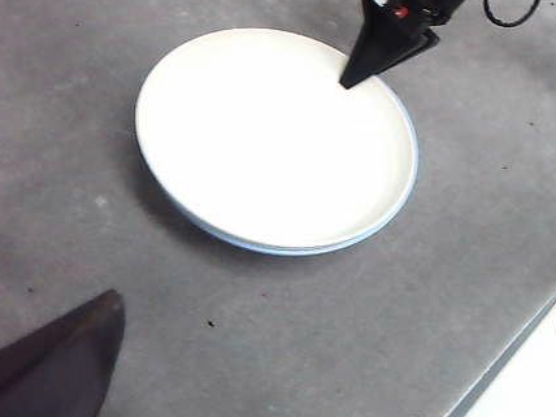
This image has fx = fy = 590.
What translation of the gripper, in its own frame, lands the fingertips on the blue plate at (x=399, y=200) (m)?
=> 0.042 m to the right, then 0.121 m down, then 0.319 m forward.
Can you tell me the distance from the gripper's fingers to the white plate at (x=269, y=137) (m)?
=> 0.379 m.
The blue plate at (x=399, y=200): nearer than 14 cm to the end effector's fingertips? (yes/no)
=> No.
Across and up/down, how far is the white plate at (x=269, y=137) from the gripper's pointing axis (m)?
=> 0.064 m to the left, then 0.082 m down.
